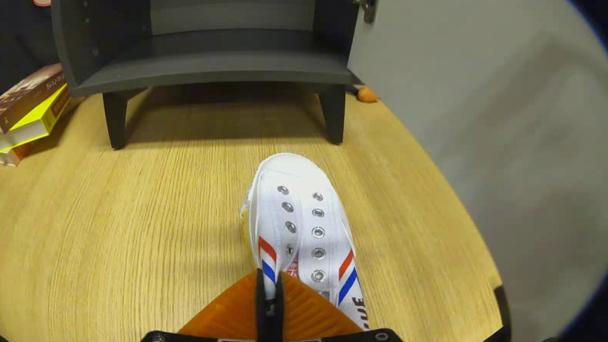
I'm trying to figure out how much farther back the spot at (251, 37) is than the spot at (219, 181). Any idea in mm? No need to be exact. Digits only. 67
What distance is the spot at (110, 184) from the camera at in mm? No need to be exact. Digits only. 237
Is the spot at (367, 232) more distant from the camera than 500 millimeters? no
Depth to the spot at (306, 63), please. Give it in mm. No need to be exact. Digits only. 260
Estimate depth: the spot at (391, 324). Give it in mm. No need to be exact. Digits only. 177
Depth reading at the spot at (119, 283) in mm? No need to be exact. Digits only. 163
